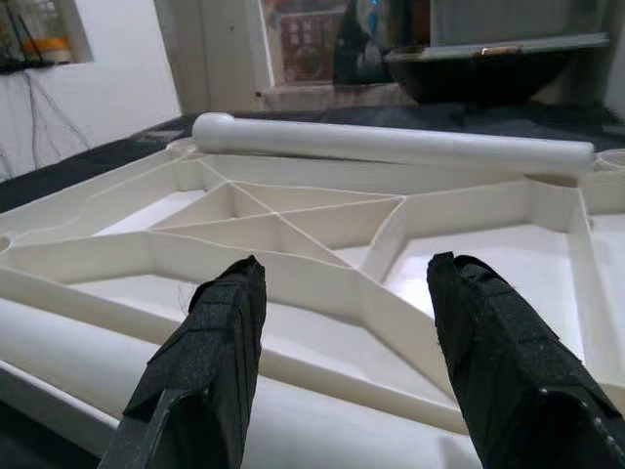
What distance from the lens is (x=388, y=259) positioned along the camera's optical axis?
0.242 meters

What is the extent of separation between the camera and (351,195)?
290mm

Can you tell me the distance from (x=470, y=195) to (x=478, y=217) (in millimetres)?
17

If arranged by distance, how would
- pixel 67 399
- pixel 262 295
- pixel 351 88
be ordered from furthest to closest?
1. pixel 351 88
2. pixel 67 399
3. pixel 262 295

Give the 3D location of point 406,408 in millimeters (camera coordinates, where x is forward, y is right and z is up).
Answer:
(131, 33, -60)

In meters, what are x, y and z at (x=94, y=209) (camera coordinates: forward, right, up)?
(0.330, -0.183, 0.018)

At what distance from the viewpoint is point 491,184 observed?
0.951 feet

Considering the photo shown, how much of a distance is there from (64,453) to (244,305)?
14.0cm

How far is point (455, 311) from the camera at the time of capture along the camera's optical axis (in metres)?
0.085

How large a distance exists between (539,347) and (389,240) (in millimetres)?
182

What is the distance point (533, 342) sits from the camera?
0.065m

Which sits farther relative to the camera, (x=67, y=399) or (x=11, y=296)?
(x=11, y=296)

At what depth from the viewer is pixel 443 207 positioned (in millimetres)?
270

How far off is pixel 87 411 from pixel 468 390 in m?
0.140

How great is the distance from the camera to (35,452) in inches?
6.34

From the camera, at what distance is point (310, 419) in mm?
118

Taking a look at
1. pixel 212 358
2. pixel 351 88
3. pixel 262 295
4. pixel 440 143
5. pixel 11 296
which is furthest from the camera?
pixel 351 88

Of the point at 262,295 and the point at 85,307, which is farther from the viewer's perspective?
the point at 85,307

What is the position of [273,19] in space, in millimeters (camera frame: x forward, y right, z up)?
(1051, -99, 574)

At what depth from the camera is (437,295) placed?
97mm

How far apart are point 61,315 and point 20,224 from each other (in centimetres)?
13.1

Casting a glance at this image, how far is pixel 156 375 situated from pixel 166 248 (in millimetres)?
197

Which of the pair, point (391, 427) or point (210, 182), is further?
point (210, 182)
